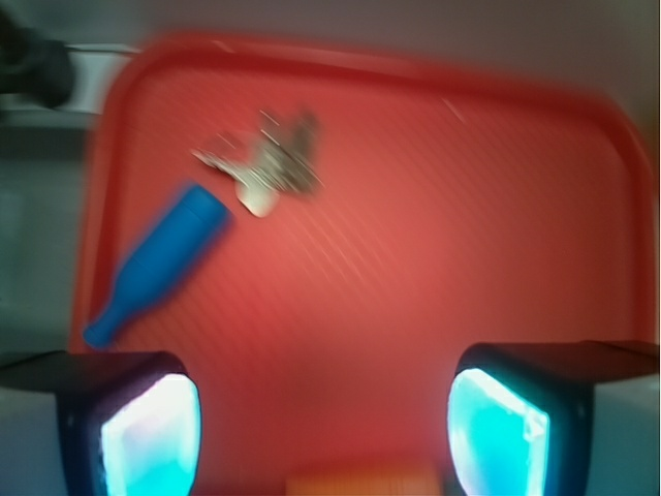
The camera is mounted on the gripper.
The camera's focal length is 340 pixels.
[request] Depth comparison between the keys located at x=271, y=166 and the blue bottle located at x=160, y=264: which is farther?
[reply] the keys
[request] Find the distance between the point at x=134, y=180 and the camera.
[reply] 23.8 cm
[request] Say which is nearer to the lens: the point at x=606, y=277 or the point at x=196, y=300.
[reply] the point at x=196, y=300
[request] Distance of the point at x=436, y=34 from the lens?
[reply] 26.5 cm
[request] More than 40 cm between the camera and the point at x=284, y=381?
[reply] no
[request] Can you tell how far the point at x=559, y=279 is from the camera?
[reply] 26.5 cm
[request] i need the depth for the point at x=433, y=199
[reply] 26.0 cm
